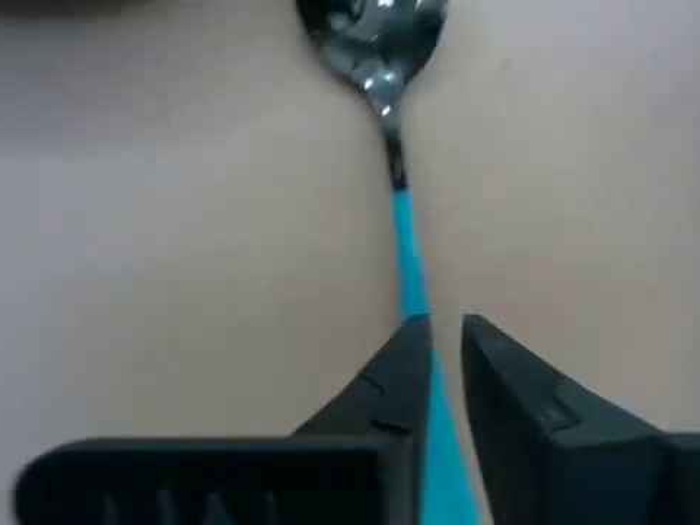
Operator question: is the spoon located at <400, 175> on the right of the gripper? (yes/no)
No
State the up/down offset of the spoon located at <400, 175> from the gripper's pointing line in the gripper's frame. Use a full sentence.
In the tool frame, the spoon located at <400, 175>'s up/down displacement from the approach line is 1.2 inches up.
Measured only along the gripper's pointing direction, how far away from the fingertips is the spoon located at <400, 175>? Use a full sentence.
The remaining forward travel before the fingers are even with the spoon located at <400, 175> is 1.7 inches.
